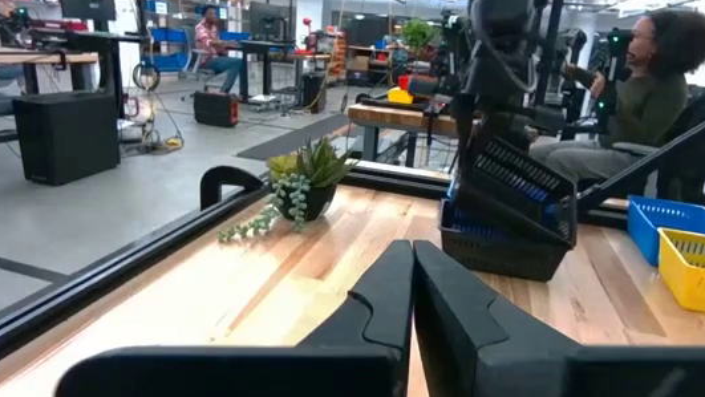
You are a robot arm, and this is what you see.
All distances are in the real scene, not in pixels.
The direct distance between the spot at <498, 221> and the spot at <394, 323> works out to 45 centimetres.
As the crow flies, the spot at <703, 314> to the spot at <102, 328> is 60 centimetres.
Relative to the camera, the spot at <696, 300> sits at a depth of 45 centimetres.
